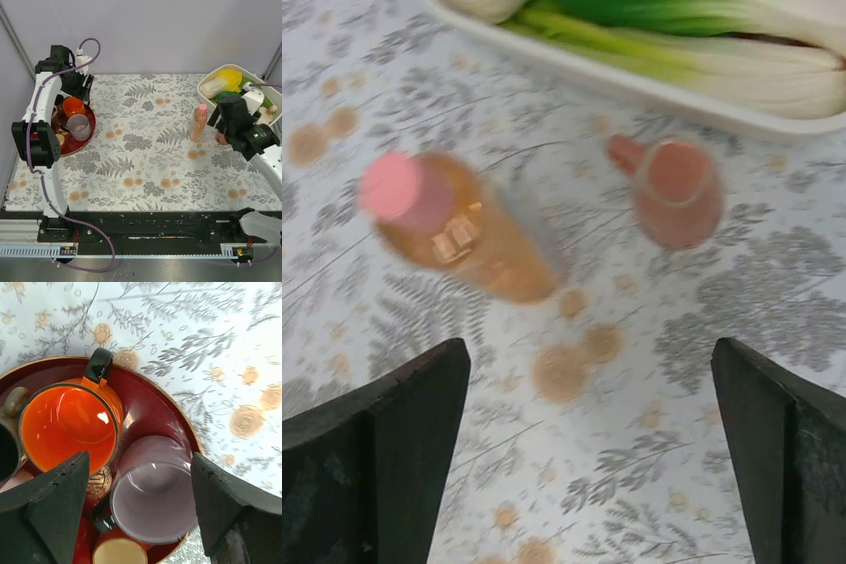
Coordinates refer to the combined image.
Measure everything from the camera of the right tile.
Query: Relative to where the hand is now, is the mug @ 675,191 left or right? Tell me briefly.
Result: To bring the tool in line with the mug @ 675,191, nudge it right.
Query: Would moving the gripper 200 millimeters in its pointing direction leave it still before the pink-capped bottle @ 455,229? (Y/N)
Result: N
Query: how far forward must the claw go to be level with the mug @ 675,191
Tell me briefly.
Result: The gripper's remaining advance to be level with the mug @ 675,191 is 0.161 meters.
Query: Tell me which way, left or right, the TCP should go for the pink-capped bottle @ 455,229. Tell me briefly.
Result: To grasp the pink-capped bottle @ 455,229, the jaws have to slide left.
